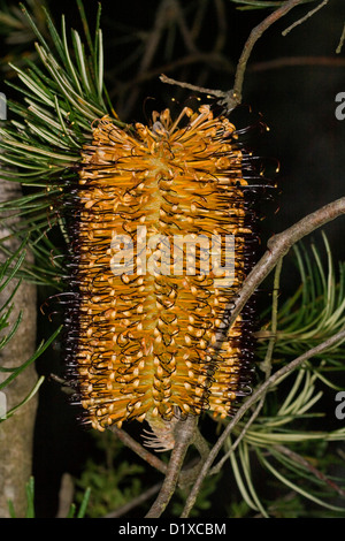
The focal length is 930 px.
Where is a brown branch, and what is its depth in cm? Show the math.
Location: (175, 464)
Endpoints: (155, 517), (192, 416)
Span in pixels = sqrt((192 - 155)**2 + (517 - 416)**2) = 108 px
Real span ~ 4.2 cm
Distance from the camera = focal length * real span / span in pixels = 930 * 4.2 / 108 = 36.2 cm
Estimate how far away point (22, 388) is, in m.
0.45
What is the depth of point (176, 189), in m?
0.35
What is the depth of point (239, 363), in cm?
37.3
